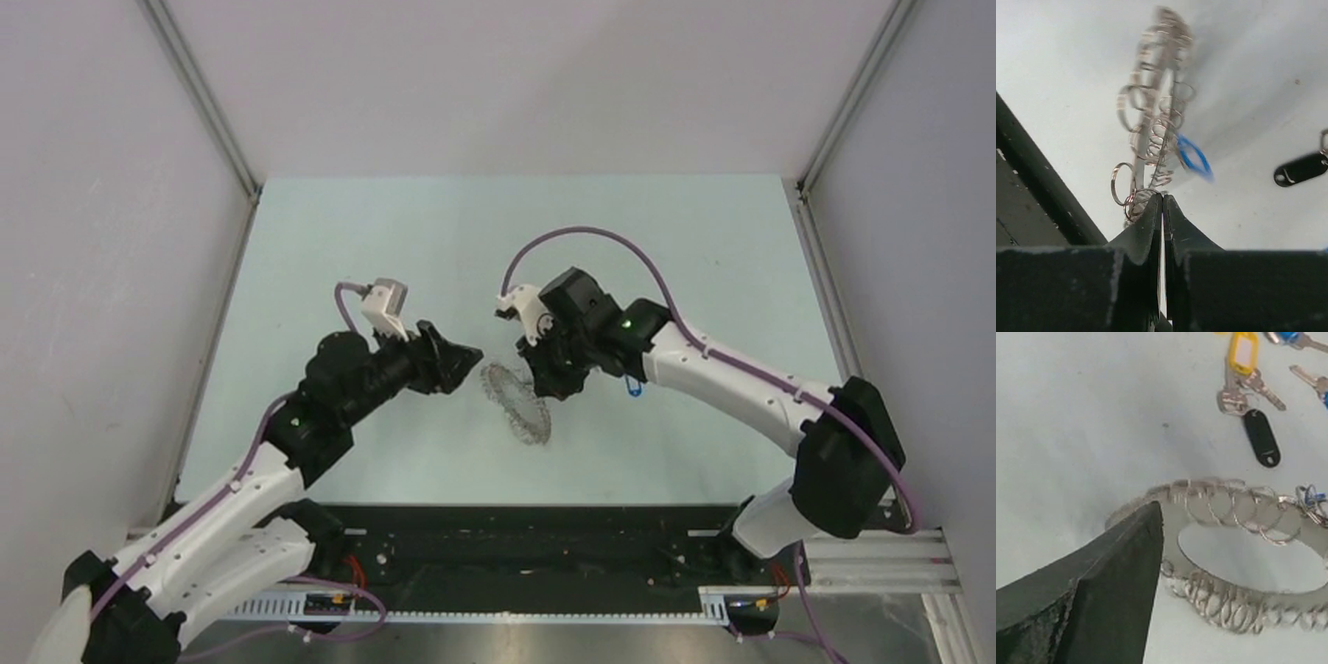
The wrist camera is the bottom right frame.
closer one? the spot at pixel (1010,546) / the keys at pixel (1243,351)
the spot at pixel (1010,546)
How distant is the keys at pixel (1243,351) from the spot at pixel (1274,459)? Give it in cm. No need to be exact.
9cm
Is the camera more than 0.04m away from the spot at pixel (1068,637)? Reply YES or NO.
YES
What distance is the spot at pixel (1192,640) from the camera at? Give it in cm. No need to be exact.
34cm
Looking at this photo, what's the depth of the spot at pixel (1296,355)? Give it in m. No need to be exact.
0.45m
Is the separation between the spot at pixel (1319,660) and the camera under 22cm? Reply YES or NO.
NO
